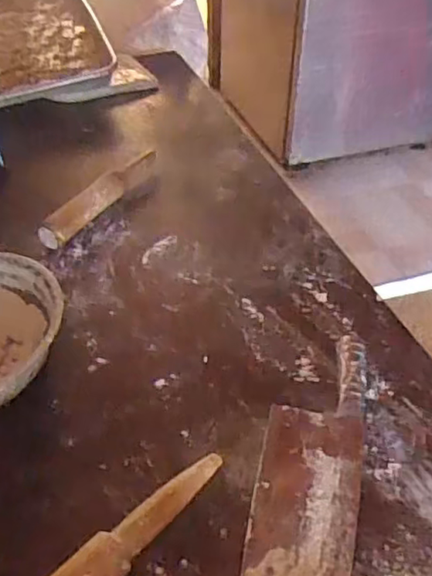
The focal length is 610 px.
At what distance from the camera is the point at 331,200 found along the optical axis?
7.191 ft

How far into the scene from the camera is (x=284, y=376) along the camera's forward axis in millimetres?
664

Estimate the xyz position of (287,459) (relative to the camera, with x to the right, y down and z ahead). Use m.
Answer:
(0.065, 0.158, 0.570)

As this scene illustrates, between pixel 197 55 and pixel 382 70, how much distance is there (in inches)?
39.55

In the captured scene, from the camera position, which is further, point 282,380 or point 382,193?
point 382,193

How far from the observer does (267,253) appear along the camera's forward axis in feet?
2.679

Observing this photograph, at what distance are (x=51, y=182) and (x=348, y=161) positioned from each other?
160.6 cm

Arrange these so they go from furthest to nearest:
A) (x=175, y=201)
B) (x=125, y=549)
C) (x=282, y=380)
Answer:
1. (x=175, y=201)
2. (x=282, y=380)
3. (x=125, y=549)

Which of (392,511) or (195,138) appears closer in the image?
(392,511)

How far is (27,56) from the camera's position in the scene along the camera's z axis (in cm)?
119.8

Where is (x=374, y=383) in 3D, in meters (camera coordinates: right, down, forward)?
(0.166, 0.101, 0.655)

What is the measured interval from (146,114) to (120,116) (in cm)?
4.8

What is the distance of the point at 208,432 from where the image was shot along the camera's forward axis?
608 mm

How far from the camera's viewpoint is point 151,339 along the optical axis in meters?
0.696

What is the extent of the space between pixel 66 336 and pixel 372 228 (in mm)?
1610

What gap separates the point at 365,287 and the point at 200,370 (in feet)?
0.812

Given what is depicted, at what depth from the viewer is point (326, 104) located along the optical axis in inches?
85.55

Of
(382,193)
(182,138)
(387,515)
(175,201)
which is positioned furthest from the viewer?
(382,193)

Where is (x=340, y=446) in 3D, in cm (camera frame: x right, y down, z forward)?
(11.7, 15.0, 58.7)

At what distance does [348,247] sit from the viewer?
2.058 metres

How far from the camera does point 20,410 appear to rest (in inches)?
24.00

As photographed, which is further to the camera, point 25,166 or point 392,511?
point 25,166

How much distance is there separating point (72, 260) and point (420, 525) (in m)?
0.507
